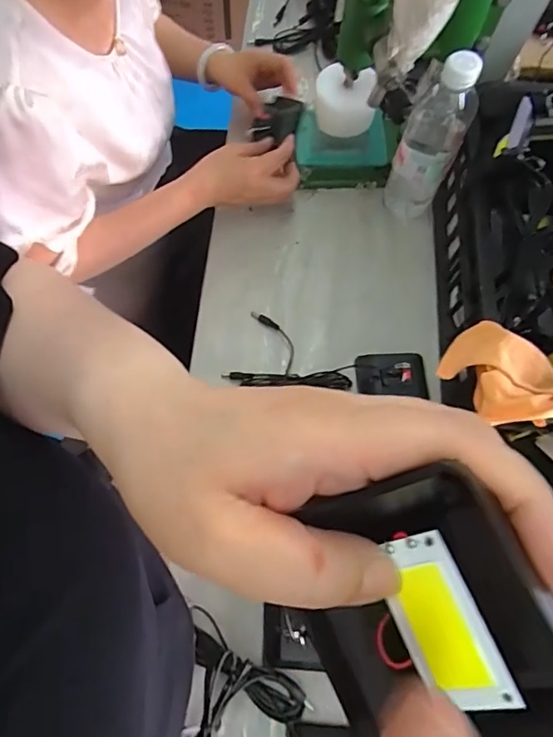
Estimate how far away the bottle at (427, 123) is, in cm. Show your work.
Endpoints: (474, 51), (393, 214)
Physical span ≈ 21.5 cm
Span in pixels = √((474 − 393)² + (214 − 51)²) = 182 px
Focal length ≈ 510 px
Distance = focal length × physical span ÷ span in pixels = 510 × 21.5 ÷ 182 = 60.2 cm
